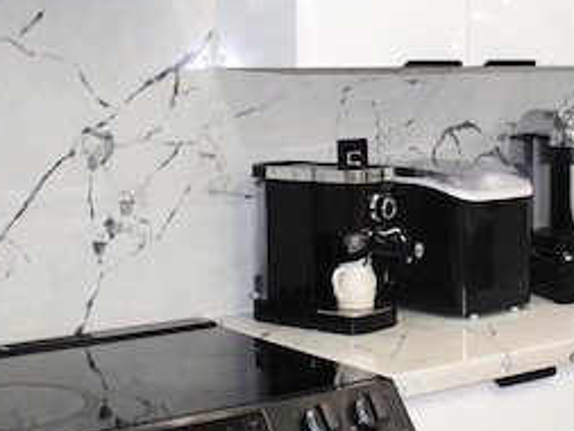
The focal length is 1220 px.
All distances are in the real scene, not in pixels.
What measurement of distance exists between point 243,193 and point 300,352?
50 centimetres

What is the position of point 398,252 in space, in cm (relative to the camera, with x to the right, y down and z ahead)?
(23, 8, 253)

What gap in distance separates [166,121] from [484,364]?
84 centimetres

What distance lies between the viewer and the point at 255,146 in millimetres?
2675

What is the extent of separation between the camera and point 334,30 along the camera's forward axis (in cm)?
234

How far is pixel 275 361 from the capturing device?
2.23 meters

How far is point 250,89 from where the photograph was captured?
2.66 m

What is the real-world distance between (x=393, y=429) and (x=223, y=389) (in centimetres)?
29

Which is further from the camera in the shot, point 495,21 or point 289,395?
point 495,21

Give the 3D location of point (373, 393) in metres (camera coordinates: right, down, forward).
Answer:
(0.14, 0.29, 2.03)

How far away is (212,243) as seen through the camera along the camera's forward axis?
2.64 meters

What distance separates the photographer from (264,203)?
2525 millimetres

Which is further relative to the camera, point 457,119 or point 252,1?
point 457,119

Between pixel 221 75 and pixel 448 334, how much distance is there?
733mm

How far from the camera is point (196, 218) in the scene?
261 cm

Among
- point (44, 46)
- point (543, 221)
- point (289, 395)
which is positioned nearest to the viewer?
point (289, 395)

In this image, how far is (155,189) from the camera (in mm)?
2553

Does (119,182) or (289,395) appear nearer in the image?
(289,395)

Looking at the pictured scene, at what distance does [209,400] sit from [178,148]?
74 cm

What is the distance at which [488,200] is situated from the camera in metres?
2.50

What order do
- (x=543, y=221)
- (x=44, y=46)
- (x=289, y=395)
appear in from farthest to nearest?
(x=543, y=221)
(x=44, y=46)
(x=289, y=395)

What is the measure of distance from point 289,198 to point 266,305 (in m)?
0.24

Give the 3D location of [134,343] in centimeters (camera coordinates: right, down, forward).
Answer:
(-29, 25, 241)
